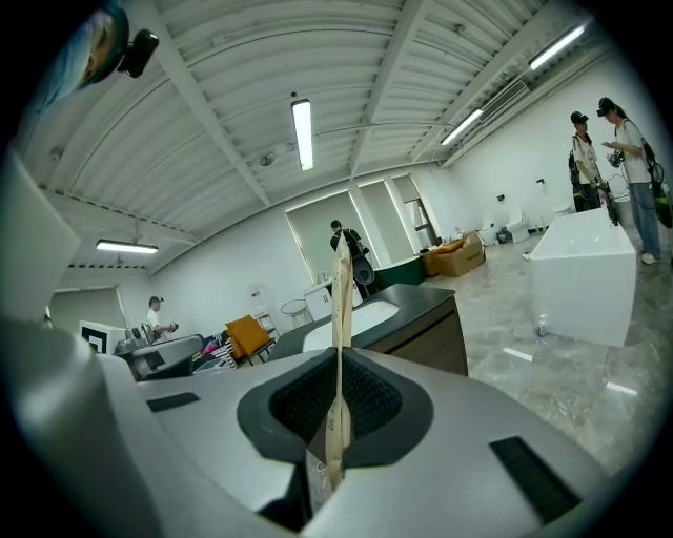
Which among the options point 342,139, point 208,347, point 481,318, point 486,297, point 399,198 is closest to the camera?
point 481,318

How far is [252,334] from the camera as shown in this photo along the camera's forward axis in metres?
1.95

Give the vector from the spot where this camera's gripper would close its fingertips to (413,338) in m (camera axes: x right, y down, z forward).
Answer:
(0.267, 0.184, 0.394)

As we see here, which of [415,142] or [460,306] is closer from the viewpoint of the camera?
[460,306]

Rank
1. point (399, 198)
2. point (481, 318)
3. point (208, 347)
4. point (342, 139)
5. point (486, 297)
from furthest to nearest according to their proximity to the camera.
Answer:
point (399, 198) → point (208, 347) → point (342, 139) → point (486, 297) → point (481, 318)

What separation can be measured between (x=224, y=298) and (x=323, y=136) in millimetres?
3745

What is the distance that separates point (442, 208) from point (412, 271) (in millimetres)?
2332

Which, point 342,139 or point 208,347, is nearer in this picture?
point 342,139

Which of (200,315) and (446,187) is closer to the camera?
(200,315)

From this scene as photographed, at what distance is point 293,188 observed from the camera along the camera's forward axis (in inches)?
123.62

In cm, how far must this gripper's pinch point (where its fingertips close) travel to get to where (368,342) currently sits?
43.5

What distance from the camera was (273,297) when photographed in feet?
10.74

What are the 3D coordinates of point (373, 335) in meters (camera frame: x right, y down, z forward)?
(0.120, 0.224, 0.522)

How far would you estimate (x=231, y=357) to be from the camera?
2397 millimetres

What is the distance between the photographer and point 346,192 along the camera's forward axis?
12.019 feet

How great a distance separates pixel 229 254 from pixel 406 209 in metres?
4.38

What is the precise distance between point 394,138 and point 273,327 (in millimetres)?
4458

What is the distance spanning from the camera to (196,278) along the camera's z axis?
9.751 feet

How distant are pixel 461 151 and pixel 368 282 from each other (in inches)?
171.88

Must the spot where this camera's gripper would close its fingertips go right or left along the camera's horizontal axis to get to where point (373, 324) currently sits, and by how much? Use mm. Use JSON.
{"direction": "right", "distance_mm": 147}

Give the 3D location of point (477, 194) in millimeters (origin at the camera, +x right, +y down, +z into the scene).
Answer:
(3784, -2086, 3275)

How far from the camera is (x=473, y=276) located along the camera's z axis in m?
2.17

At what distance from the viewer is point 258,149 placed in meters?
1.78

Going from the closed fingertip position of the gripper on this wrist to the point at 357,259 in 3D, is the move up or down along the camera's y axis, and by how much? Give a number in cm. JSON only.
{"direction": "up", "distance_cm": 24.6}

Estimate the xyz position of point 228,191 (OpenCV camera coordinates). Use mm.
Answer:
(-1951, -1404, 2306)

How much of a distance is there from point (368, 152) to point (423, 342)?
3708 millimetres

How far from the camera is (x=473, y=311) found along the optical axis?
1416mm
